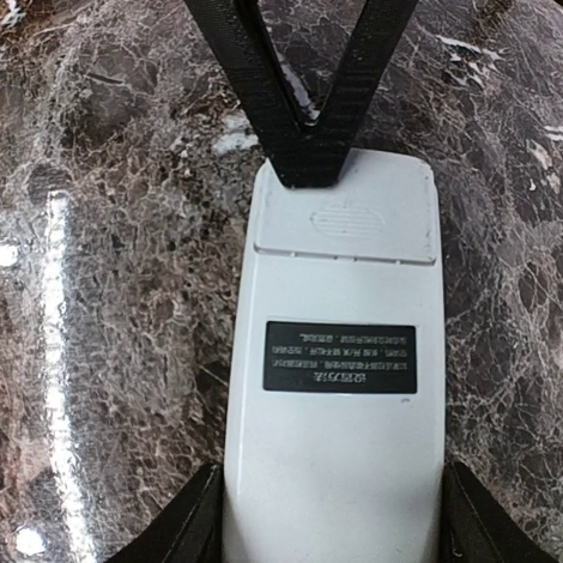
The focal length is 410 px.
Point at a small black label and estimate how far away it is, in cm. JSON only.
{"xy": [327, 358], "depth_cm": 9.6}
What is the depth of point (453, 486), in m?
0.084
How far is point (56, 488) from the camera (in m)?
0.084
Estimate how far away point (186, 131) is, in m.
0.129
